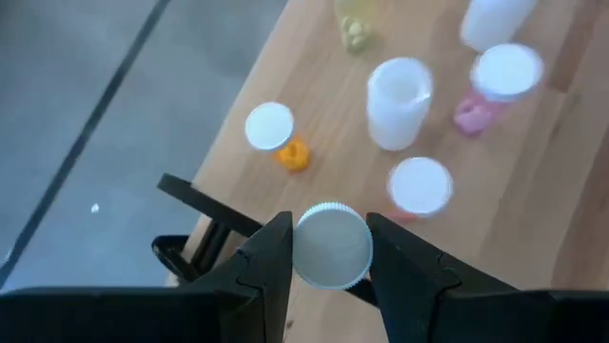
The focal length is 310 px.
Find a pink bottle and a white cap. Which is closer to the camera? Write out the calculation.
Pink bottle: pixel (508, 67), depth ≈ 14.3 cm
White cap: pixel (333, 236), depth ≈ 9.6 cm
Comparison: 9.6 < 14.3
Closer: white cap
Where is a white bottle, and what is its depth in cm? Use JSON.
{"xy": [496, 17], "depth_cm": 18.6}
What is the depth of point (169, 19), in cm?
159.6
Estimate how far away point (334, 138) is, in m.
0.22
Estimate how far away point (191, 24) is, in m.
1.56
